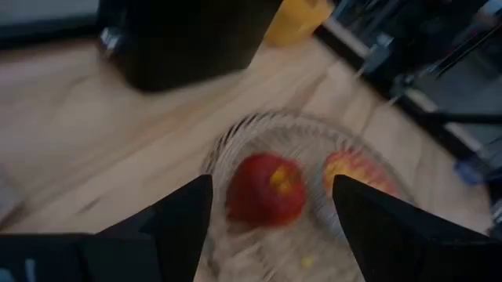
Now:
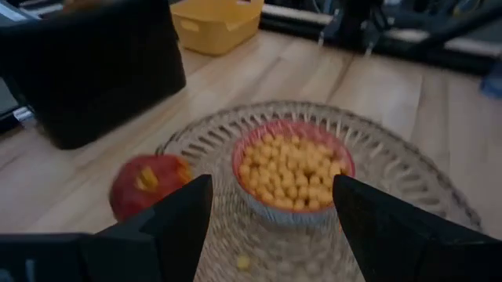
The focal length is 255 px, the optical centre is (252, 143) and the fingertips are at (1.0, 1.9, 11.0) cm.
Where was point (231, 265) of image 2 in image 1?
[295, 262]
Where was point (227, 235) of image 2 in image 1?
[293, 235]
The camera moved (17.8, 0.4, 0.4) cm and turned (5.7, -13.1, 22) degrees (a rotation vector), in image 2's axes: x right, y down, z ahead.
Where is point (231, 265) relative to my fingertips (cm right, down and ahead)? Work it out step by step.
Match in image 1: (295, 262)
Lens distortion: small
Without the rotation = (295, 262) rotated by (-5.7, 13.1, -22) degrees = (416, 266)
Parallax in x = 416 - 231 = 185 px
Pixels from centre = 416 - 252 = 164 px
Depth = (focal length × move right - pixels from centre × move ahead) / parallax = (255 × 17.8 - 164 × 0.4) / 185 = (4539 - 65.6) / 185 = 4473.4 / 185 = 24.2 cm
Right of the camera = (x - centre x) × depth / focal length = (231 - 252) × 24.2 / 255 = -2.0 cm
Down from the camera = (y - centre y) × depth / focal length = (265 - 143) × 24.2 / 255 = 11.6 cm
From the fingertips = (right, down, depth) - fingertips = (-2.0, 11.6, 24.2) - (1.0, 1.9, 11.0) = (-3.0, 9.7, 13.2) cm
Between the fingers? no
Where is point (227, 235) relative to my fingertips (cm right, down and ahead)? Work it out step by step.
Match in image 1: (293, 235)
Lens distortion: small
Without the rotation = (293, 235) rotated by (-5.7, 13.1, -22) degrees = (400, 236)
Parallax in x = 400 - 227 = 173 px
Pixels from centre = 400 - 252 = 148 px
Depth = (focal length × move right - pixels from centre × move ahead) / parallax = (255 × 17.8 - 148 × 0.4) / 173 = (4539 - 59.2) / 173 = 4479.8 / 173 = 25.9 cm
Right of the camera = (x - centre x) × depth / focal length = (227 - 252) × 25.9 / 255 = -2.5 cm
Down from the camera = (y - centre y) × depth / focal length = (235 - 143) × 25.9 / 255 = 9.3 cm
From the fingertips = (right, down, depth) - fingertips = (-2.5, 9.3, 25.9) - (1.0, 1.9, 11.0) = (-3.5, 7.4, 14.9) cm
Between the fingers? no
